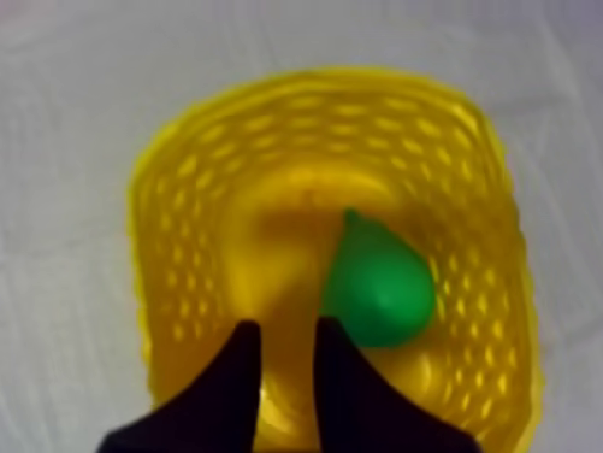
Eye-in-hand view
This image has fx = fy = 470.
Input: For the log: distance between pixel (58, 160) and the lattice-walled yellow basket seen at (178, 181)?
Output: 14.9 cm
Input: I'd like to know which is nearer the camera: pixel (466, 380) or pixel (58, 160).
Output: pixel (466, 380)
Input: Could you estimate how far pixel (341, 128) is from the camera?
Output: 25.4 cm
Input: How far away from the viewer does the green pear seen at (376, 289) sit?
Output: 24.3 cm
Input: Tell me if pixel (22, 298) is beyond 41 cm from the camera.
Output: no
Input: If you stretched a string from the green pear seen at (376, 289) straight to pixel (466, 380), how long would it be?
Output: 8.1 cm
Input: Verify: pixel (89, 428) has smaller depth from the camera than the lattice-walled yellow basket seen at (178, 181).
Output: no
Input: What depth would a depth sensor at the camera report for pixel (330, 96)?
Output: 22.6 cm
